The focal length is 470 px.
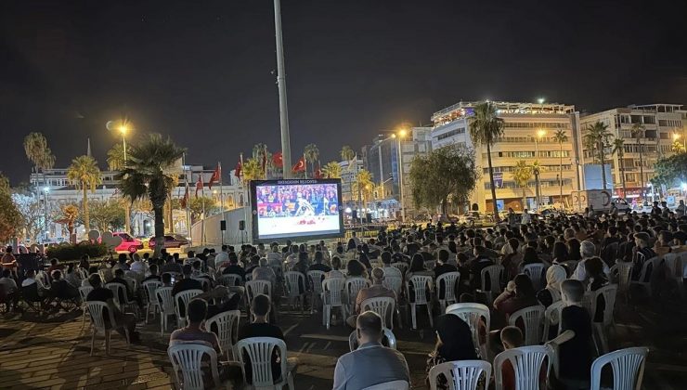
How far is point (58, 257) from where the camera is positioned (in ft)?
83.0

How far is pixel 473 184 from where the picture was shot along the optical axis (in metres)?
46.2

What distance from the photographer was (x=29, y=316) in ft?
41.2

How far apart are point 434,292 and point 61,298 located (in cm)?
928

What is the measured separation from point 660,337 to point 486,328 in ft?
11.7

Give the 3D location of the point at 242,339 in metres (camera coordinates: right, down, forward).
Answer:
(-1.02, 1.47, 4.82)

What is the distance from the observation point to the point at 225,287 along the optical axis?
854 centimetres

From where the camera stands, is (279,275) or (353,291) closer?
(353,291)

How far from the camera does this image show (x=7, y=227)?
27.8m

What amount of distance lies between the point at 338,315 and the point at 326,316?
3.04 feet

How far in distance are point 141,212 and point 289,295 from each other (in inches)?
2876

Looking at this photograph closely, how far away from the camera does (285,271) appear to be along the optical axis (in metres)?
11.3

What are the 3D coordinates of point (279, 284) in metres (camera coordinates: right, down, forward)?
(-1.63, 2.30, 12.13)

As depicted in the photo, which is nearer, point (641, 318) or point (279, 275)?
point (641, 318)

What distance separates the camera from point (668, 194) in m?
60.2

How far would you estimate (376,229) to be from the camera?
3781 centimetres

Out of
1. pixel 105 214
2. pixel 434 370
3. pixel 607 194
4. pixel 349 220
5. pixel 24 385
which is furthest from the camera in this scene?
pixel 105 214

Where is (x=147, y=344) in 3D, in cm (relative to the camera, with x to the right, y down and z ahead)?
(-355, 271, 856)

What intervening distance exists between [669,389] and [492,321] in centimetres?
324

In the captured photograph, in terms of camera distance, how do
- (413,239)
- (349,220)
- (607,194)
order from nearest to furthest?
(413,239), (607,194), (349,220)

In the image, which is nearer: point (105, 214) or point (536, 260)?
point (536, 260)

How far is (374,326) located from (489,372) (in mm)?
946

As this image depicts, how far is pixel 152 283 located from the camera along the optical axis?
1016 cm
